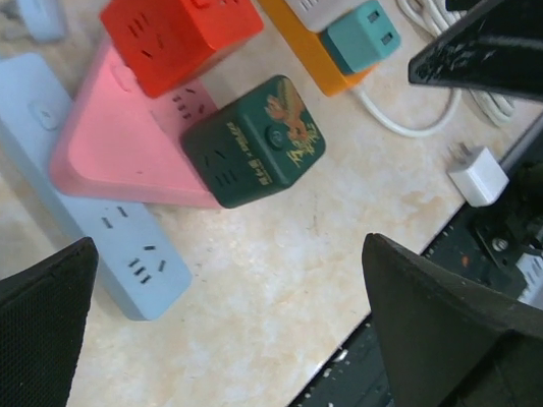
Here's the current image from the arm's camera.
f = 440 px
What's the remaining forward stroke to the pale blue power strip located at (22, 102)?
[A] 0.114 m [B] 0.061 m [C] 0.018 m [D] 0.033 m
[A] 0.114 m
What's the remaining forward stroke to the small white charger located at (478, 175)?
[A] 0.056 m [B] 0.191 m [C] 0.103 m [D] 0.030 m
[B] 0.191 m
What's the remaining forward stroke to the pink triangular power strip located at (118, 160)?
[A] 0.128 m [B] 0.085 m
[B] 0.085 m
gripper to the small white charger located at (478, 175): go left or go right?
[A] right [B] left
[A] right
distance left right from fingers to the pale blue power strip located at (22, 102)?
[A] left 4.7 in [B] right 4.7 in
[A] left 4.7 in
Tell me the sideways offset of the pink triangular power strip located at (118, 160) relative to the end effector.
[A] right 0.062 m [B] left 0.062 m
[B] left 0.062 m
